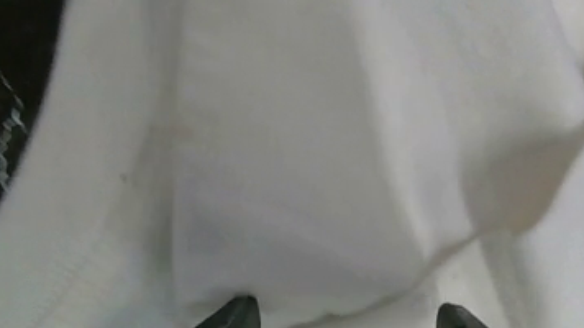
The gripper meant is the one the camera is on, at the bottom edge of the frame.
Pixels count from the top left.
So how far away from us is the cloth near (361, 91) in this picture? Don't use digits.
six inches
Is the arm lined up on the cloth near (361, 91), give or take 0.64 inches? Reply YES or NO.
NO
